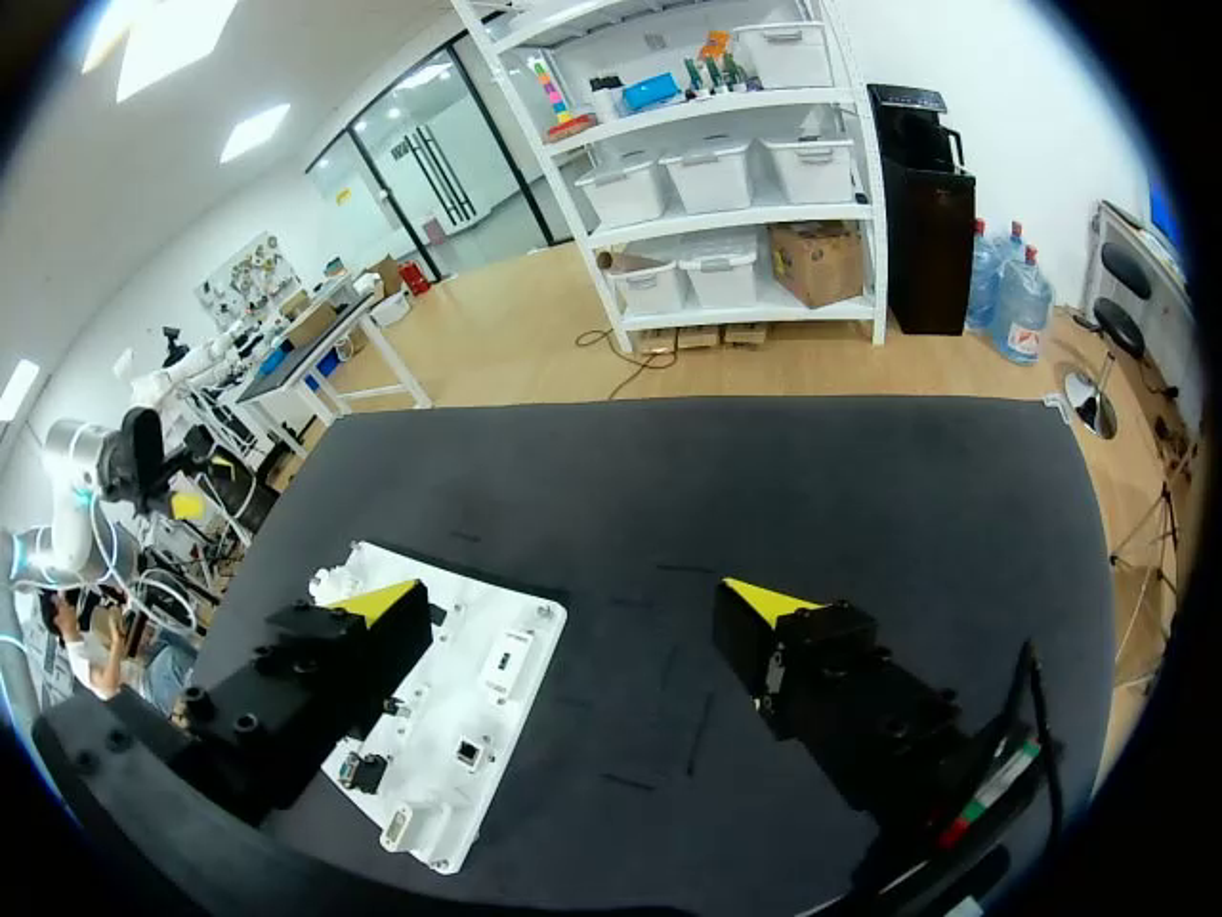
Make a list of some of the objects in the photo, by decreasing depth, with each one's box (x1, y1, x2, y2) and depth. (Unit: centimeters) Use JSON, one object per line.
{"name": "cardboard box", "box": [363, 256, 403, 296], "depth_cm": 303.3}
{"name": "cardboard box", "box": [678, 325, 720, 350], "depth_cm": 157.0}
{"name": "cardboard box", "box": [286, 302, 338, 348], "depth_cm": 154.5}
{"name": "cardboard box", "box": [724, 323, 769, 346], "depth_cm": 147.3}
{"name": "white plastic bin", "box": [607, 260, 687, 315], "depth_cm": 147.2}
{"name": "white storage shelf", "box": [622, 275, 874, 331], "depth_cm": 136.0}
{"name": "white plastic bin", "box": [678, 233, 758, 308], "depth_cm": 130.8}
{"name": "white plastic bin", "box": [575, 151, 664, 227], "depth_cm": 119.8}
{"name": "cardboard box", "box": [769, 222, 863, 308], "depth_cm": 112.9}
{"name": "white storage shelf", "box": [588, 181, 873, 246], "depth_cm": 105.9}
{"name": "white plastic bin", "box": [659, 134, 752, 214], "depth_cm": 103.3}
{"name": "white plastic bin", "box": [762, 138, 853, 204], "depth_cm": 88.7}
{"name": "white plastic panel", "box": [311, 543, 567, 875], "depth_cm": 23.7}

